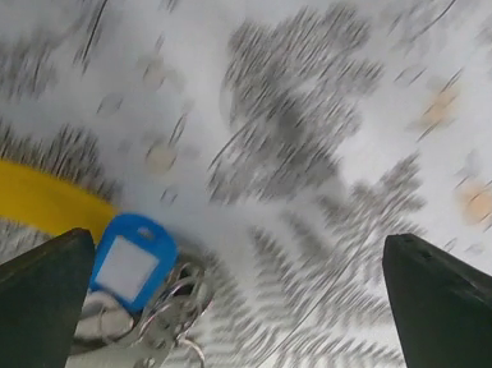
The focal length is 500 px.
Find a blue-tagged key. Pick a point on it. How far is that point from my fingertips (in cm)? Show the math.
Where the fingertips would meet: pixel (235, 242), depth ~ 14.9 cm
Blue-tagged key: pixel (136, 257), depth ~ 15.1 cm
Ahead = object depth - fingertip depth = 15.1 - 14.9 = 0.2 cm
Right of the fingertips ~ -3.0 cm
Down from the fingertips ~ 0.5 cm
Straight-line distance = sqrt(ahead**2 + right**2 + down**2) = sqrt(0.2**2 + (-3.0)**2 + 0.5**2) = 3.0 cm
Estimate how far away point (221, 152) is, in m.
0.164
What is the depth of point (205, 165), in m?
0.164
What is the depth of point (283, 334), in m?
0.189
